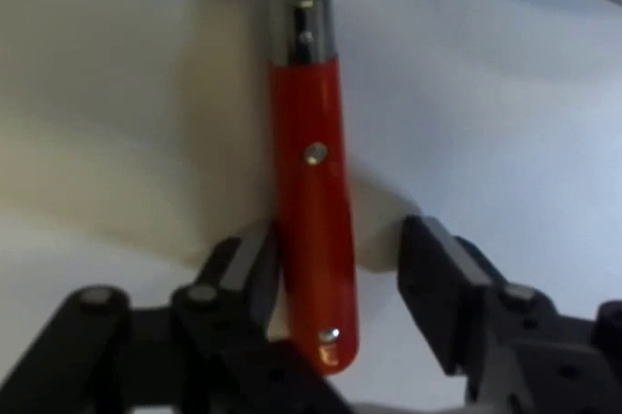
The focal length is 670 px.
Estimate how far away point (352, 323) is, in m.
0.160
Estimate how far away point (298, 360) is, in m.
0.099
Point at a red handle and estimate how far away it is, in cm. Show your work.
Location: (315, 192)
Edge pixels: (277, 220), (350, 214)
Size in the image = sqrt((350 - 277)**2 + (220 - 214)**2) = 73 px
Actual size ~ 1.6 cm
Depth = focal length * actual size / size in the image = 670 * 1.6 / 73 = 14.7 cm
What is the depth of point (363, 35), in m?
0.150
